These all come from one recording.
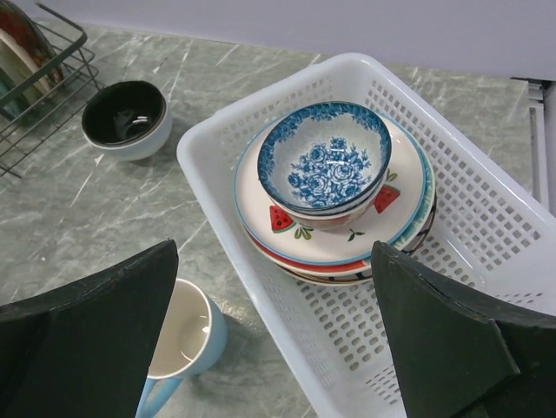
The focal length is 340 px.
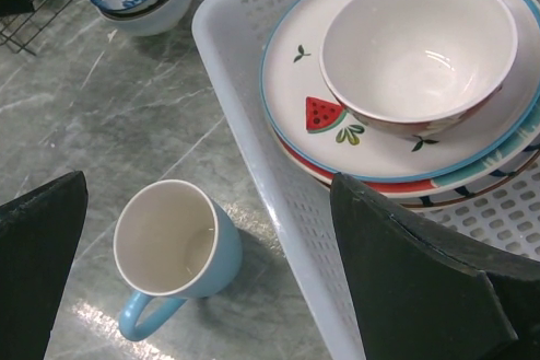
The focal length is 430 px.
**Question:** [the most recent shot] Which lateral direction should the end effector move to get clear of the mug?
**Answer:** right

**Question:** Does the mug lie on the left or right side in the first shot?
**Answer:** left

